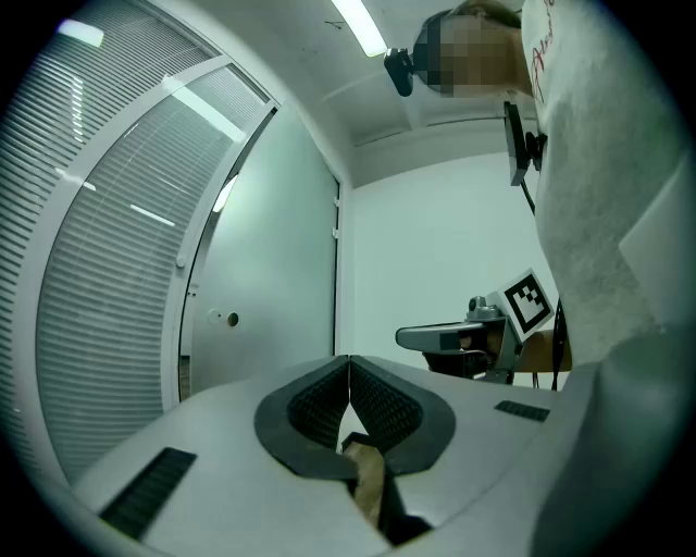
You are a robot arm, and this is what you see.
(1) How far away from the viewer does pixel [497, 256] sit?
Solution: 93.9 cm
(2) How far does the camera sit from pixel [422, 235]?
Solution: 125.2 cm
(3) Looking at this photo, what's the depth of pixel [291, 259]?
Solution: 78.5 cm
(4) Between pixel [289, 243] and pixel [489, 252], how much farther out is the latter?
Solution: 18.7 cm
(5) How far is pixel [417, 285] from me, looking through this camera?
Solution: 116.9 cm
